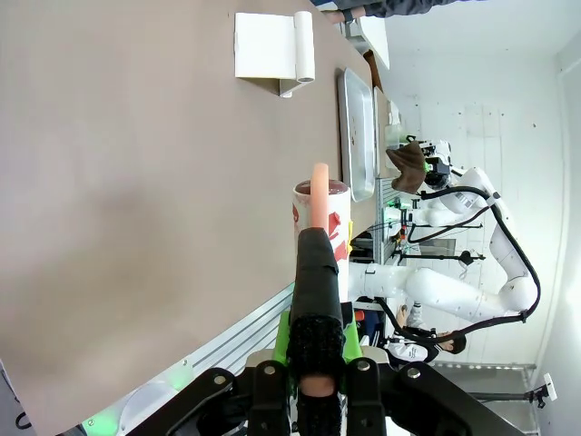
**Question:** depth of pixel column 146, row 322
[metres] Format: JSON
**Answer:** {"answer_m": 0.30}

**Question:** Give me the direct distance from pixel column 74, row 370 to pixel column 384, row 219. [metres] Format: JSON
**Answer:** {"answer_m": 2.16}

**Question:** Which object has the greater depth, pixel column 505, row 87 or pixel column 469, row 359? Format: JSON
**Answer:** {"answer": "pixel column 469, row 359"}

